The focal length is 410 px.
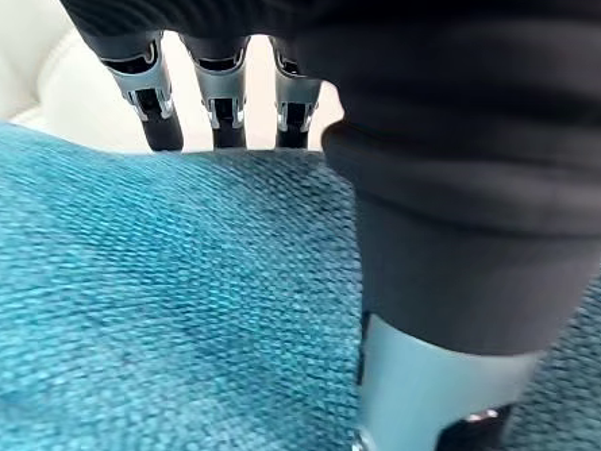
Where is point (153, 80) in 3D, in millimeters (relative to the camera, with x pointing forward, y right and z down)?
(123, -44, -44)

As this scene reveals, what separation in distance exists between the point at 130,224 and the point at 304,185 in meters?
0.049

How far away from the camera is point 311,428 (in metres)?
0.093

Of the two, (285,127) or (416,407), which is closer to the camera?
(416,407)

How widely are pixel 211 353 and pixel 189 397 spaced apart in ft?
0.035

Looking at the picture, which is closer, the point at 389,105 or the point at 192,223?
the point at 389,105

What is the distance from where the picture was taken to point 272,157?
127 mm

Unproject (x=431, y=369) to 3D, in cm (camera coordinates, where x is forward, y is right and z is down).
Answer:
(6.1, 2.0, 2.2)

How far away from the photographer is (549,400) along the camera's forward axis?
90 mm

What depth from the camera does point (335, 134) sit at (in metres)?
0.063

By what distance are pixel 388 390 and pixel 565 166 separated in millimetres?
43

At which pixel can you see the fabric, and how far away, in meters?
[69, 331], 0.100 meters

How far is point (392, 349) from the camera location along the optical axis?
65 mm

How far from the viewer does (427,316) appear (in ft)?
0.197

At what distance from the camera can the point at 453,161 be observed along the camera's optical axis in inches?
2.03

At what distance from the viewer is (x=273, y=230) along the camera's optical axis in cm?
11.3

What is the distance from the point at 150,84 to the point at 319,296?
81mm

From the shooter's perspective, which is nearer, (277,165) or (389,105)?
(389,105)
